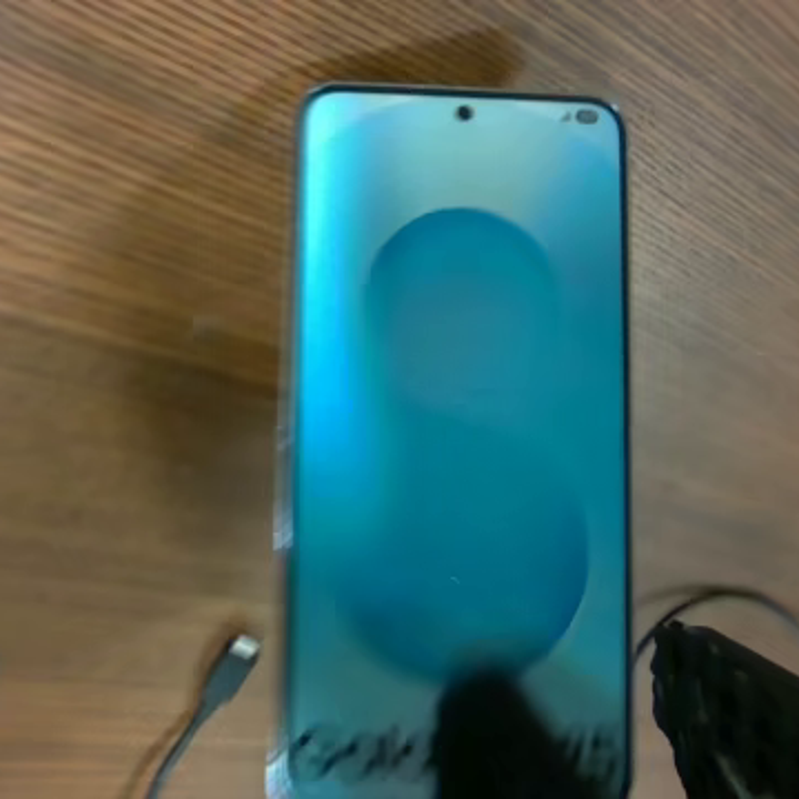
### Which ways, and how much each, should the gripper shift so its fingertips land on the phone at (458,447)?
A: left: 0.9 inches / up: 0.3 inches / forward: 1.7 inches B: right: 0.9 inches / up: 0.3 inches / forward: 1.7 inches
B

